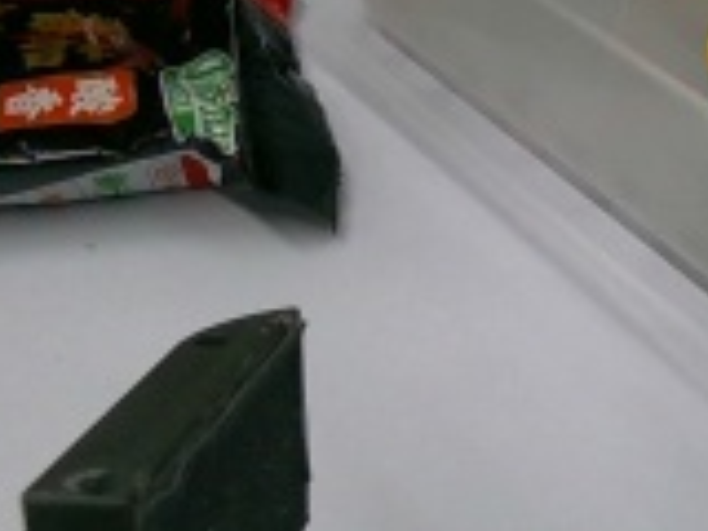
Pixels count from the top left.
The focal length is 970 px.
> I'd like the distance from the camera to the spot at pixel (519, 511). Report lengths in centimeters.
18.8cm
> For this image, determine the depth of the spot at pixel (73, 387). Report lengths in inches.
8.6in
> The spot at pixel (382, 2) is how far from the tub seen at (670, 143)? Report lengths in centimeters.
13.2cm
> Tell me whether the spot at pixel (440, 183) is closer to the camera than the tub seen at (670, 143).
no
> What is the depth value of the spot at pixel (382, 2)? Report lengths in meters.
0.321m
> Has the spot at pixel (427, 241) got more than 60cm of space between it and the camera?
no
